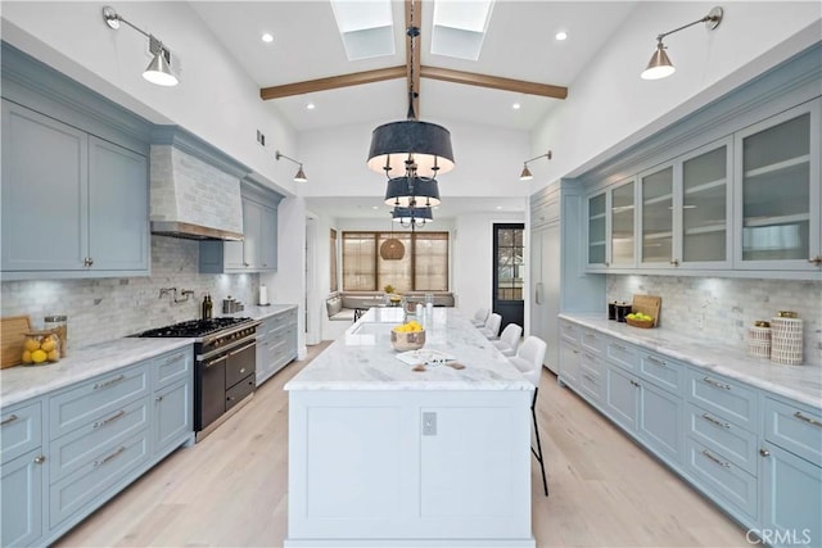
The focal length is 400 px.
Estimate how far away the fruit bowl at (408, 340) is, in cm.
257.0
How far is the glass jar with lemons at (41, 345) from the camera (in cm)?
228.9
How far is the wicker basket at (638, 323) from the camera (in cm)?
373.2
